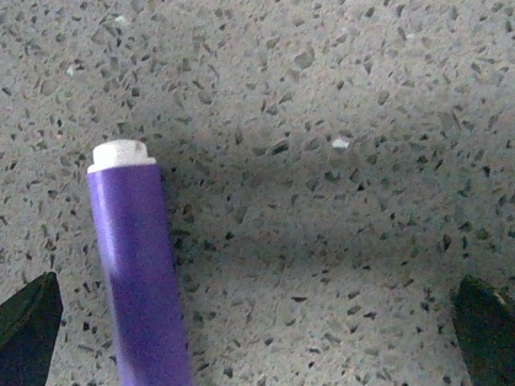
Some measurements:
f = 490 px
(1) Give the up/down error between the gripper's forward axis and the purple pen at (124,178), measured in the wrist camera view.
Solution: Looks like 2.3 cm up.
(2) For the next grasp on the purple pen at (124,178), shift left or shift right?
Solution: The answer is left.
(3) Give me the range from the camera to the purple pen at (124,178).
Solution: Roughly 9.7 cm.
